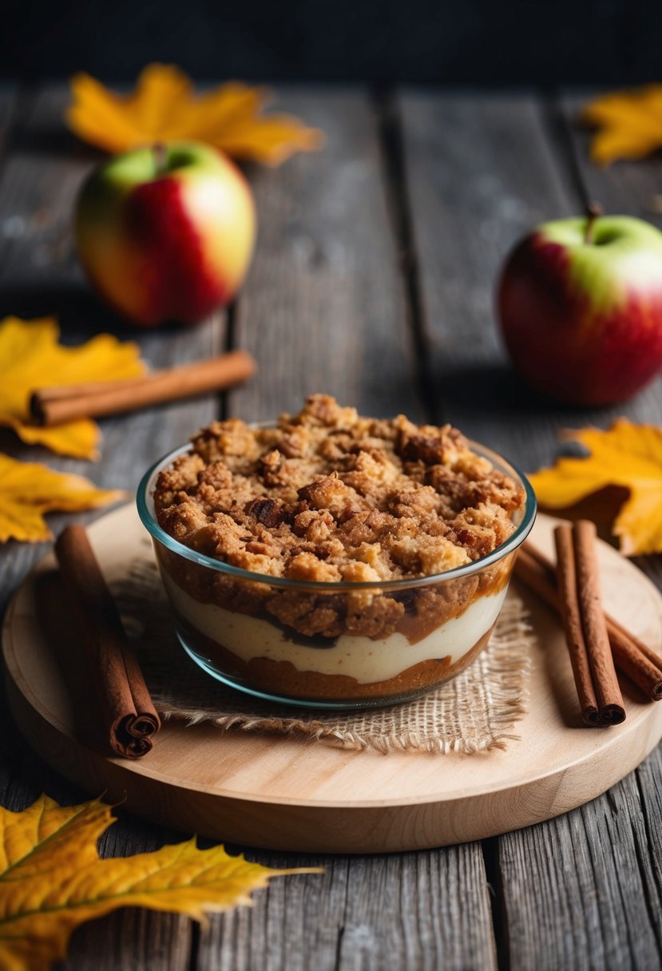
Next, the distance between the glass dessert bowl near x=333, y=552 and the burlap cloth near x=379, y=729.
Approx. 3 inches
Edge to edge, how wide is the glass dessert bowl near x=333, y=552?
Approx. 5 inches
